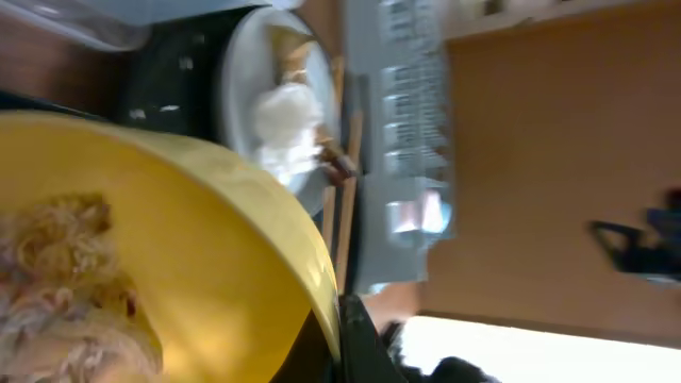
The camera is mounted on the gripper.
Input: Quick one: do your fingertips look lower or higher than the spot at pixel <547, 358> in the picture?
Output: Higher
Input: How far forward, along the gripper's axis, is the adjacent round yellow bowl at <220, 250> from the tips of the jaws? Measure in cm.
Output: Approximately 4cm
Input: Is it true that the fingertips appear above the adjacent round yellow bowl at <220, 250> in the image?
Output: No
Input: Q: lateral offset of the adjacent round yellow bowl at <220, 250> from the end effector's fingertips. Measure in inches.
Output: 2in to the left
